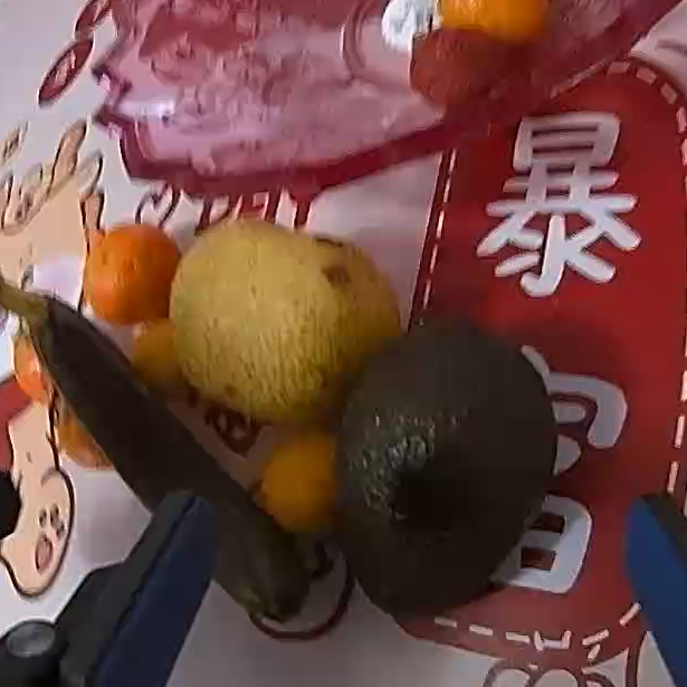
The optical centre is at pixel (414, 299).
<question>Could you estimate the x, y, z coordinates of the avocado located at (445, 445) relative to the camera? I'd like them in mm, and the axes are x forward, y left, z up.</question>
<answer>(156, -6, -29)</answer>
